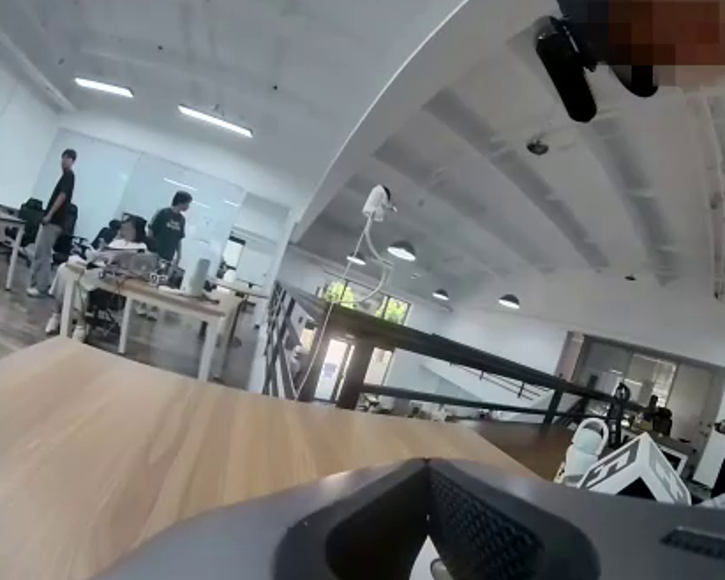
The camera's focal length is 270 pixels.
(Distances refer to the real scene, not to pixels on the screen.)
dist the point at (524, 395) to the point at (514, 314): 186 cm
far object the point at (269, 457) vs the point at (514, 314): The point at (514, 314)
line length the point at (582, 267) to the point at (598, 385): 269 cm
